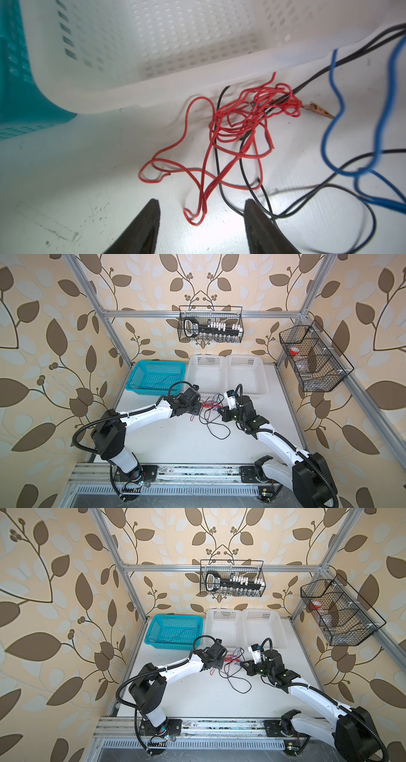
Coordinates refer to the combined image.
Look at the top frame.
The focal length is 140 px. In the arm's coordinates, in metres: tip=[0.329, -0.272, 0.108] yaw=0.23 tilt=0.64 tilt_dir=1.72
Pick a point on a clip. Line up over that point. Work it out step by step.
Clip: at (317, 111)
Where the gripper would land: (197, 180)
Error right in the picture ≈ 0.172 m
Error up in the picture ≈ 0.088 m
Picture right, in the arm's axes = (cos(yaw), sin(yaw)) = (cos(0.23), sin(0.23)) = (0.974, 0.228)
Picture up, in the arm's axes = (-sin(yaw), cos(yaw)) = (-0.228, 0.974)
Move = error right × picture right + error up × picture up = 0.172 × (0.974, 0.228) + 0.088 × (-0.228, 0.974) = (0.147, 0.125) m
Target = tip + move = (0.329, -0.272) + (0.147, 0.125) = (0.476, -0.147) m
Length of the move = √(0.147² + 0.125²) = 0.193 m
Lined up to begin with (within 0.02 m)? 0.193 ≥ 0.02, so no
